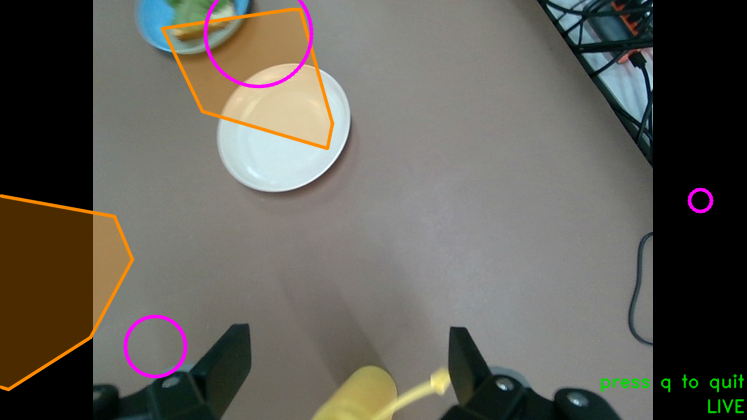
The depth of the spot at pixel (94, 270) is 50.7 centimeters.
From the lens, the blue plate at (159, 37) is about 56.6 centimeters away.
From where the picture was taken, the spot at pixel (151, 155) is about 53.7 centimeters away.
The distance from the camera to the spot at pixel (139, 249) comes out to 50.3 centimeters.
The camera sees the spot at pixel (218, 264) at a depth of 47.9 centimeters.
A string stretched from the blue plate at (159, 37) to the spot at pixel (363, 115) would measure 38.8 centimeters.
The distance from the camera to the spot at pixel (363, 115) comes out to 49.4 centimeters.
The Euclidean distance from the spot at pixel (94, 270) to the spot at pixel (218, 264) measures 20.5 centimeters.
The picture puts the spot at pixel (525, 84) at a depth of 46.8 centimeters.
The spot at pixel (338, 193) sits 47.3 centimeters from the camera.
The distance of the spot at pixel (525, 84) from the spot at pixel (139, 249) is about 61.0 centimeters.
